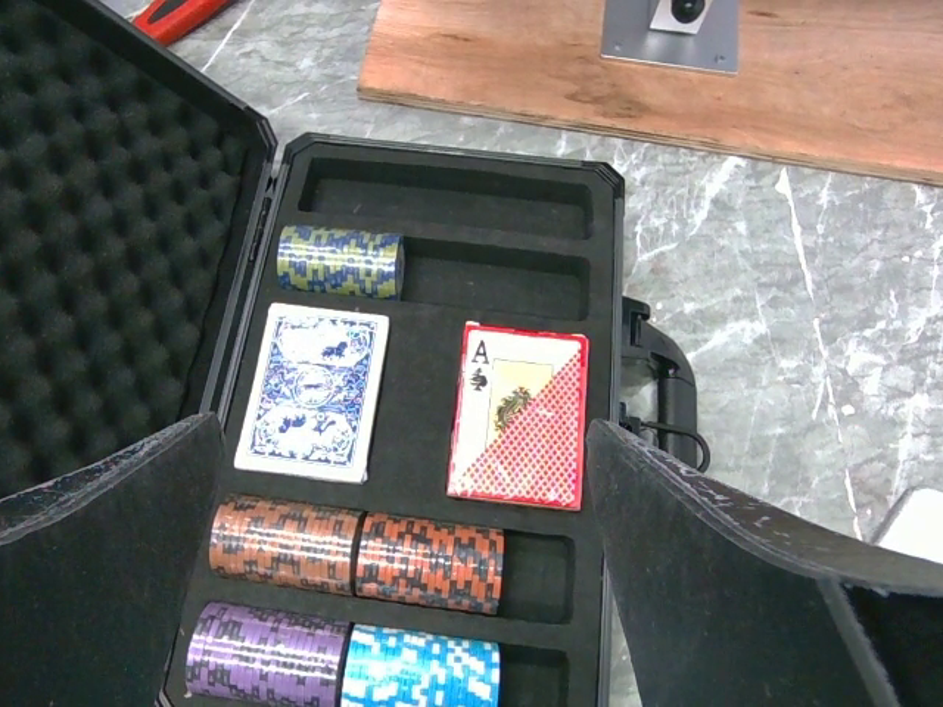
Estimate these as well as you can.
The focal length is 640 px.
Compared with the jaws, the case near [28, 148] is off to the left.
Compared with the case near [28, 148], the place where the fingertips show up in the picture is lower.
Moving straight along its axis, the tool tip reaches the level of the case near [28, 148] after 0.19m.
